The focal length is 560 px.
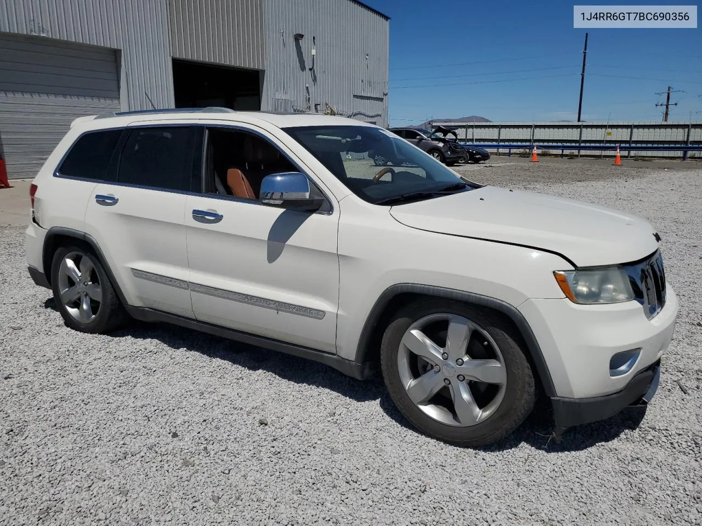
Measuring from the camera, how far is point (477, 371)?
9.31 ft

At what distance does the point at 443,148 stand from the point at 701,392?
69.8ft

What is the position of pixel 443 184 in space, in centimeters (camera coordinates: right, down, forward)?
(63, -53, 383)

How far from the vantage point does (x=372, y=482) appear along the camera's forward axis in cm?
270

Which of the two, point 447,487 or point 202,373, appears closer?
point 447,487

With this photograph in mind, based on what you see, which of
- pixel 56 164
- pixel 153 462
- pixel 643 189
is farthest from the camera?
pixel 643 189

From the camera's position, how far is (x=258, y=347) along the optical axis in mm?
4355

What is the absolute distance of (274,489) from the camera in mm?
2654

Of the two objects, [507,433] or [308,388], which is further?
[308,388]

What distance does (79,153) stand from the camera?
4.55 m

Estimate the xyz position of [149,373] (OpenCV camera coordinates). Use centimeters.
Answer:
(-139, 77, 387)

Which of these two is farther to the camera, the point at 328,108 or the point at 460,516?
the point at 328,108

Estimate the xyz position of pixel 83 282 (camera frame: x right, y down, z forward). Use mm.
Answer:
(-2134, 159, 4469)

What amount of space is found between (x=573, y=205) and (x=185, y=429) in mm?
2660

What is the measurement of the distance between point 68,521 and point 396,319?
1.79m

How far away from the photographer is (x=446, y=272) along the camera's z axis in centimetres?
280

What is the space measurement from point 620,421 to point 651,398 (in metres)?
0.37

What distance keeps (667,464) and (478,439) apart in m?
0.94

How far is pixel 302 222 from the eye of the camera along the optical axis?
129 inches

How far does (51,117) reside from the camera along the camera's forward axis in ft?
52.3

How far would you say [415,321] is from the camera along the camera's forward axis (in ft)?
9.78

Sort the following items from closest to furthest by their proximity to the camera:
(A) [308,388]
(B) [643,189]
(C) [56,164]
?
(A) [308,388]
(C) [56,164]
(B) [643,189]

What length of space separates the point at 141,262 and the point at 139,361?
0.72 metres
